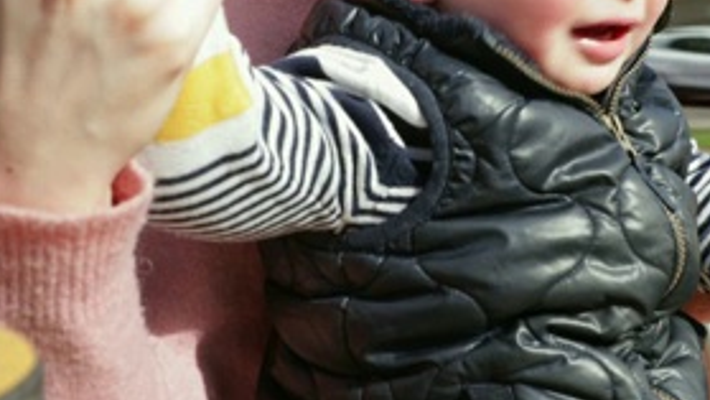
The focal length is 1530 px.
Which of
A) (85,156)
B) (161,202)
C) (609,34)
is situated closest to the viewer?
(85,156)

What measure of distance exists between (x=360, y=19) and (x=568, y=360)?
320mm

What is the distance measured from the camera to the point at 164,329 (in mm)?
1243

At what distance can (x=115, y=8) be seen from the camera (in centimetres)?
71

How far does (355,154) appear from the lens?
1.12 meters

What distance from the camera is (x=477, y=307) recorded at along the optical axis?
1.14 metres

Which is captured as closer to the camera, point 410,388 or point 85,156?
point 85,156

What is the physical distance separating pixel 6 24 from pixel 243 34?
0.66 metres

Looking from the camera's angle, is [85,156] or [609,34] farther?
[609,34]

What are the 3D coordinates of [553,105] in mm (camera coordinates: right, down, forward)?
(157, -74, 1204)

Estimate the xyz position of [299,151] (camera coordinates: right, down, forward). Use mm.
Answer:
(-39, -34, 1063)

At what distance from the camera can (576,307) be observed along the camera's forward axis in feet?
3.84

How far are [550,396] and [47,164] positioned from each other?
508mm

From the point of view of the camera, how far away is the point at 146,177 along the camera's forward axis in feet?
2.73

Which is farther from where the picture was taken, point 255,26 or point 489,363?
point 255,26

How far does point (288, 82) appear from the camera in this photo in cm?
110

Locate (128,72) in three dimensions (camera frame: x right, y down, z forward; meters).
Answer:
(-0.11, -0.06, 0.74)

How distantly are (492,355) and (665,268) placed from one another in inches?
7.0

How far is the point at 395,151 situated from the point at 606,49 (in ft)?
0.73

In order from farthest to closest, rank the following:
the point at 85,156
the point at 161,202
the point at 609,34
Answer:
the point at 609,34
the point at 161,202
the point at 85,156

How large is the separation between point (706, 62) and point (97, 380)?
27.1 meters

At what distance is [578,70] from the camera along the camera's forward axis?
124 cm

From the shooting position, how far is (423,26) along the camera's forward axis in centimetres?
121
